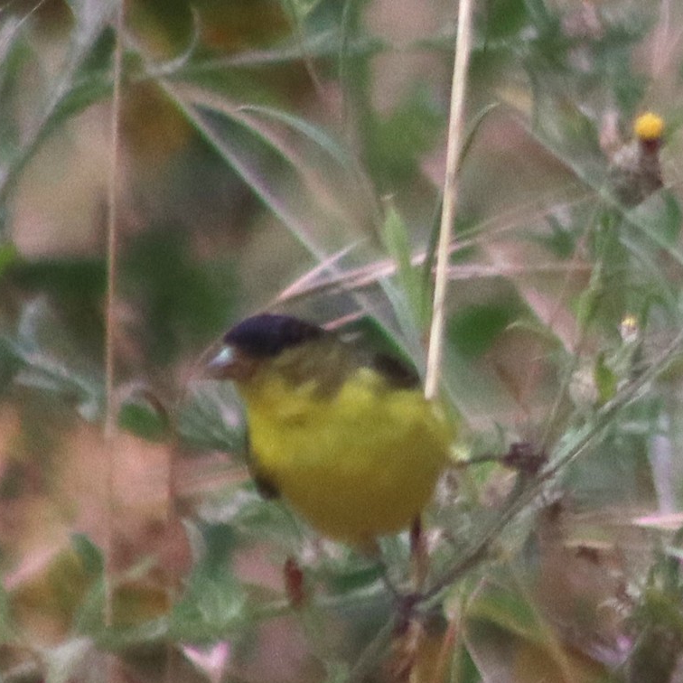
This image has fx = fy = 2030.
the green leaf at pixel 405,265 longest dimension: 0.029 m
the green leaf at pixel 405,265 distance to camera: 0.448 m
